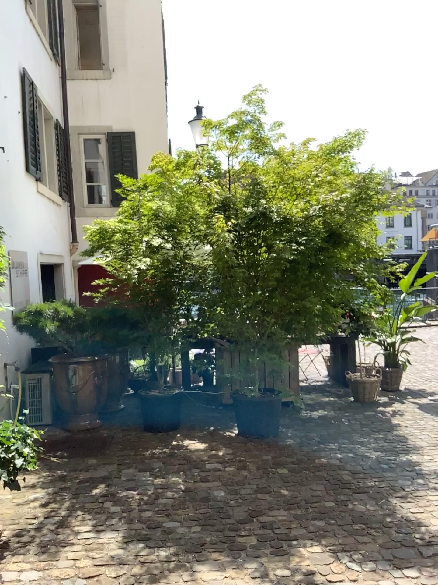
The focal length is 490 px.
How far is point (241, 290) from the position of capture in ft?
15.1

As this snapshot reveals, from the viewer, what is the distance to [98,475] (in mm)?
3824

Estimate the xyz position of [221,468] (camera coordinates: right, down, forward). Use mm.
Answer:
(11, 1410, 3869)

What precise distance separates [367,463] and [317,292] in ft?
5.23

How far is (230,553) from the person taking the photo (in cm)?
262

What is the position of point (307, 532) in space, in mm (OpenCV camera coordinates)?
(513, 1405, 2834)

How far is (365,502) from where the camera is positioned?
10.6 feet

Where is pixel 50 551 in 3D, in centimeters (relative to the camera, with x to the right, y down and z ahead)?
(-94, 144, 270)

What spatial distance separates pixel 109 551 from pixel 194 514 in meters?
0.60

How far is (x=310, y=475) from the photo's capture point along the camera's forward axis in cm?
370

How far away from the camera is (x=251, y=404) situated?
4.78 meters

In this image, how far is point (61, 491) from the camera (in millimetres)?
3520

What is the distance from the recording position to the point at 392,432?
4.75m

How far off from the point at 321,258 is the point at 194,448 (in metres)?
2.13

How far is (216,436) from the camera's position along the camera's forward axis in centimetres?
478
